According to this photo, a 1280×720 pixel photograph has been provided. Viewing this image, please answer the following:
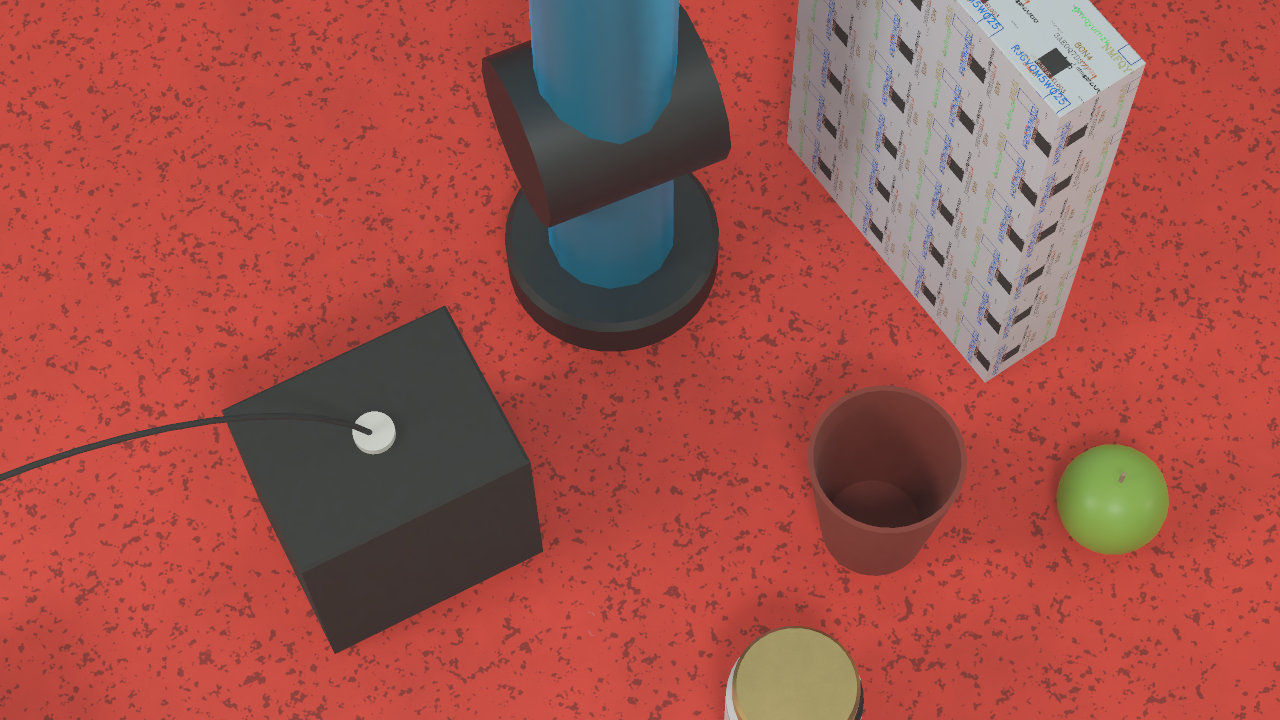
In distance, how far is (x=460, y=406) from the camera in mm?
1286

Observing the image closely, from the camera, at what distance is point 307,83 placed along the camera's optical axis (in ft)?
5.010

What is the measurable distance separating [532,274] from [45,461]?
35.2cm

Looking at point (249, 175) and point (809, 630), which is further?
point (249, 175)

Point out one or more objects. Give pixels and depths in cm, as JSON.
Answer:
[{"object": "cup", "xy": [883, 475], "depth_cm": 140.4}]

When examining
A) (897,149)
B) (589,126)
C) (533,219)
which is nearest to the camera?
(589,126)

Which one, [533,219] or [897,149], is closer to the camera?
[897,149]

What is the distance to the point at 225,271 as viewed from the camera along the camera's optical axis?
1.475 m

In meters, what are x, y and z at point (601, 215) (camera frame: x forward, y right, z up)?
(1.346, -0.021, 0.078)

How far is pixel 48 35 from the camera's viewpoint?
5.065 ft

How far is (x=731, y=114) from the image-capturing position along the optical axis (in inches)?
59.62

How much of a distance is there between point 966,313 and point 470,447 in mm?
308

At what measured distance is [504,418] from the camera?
1.284 metres

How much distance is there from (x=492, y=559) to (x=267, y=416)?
0.657 feet

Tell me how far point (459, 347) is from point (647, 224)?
0.140m

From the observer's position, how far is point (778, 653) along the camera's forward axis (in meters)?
1.270

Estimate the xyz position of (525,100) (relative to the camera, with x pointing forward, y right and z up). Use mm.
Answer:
(1262, -58, 132)

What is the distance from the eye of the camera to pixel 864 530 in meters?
1.296
